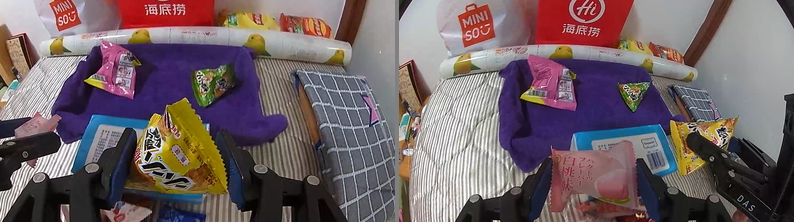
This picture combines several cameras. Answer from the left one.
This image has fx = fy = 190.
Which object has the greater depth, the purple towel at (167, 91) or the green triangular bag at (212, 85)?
The purple towel

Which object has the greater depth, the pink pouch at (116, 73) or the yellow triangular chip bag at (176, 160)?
The pink pouch

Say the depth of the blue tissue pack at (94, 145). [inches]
7.8 inches

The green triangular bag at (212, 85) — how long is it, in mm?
76 millimeters

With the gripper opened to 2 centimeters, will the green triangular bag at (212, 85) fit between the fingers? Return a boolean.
False

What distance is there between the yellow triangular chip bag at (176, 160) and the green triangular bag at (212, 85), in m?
0.221 meters

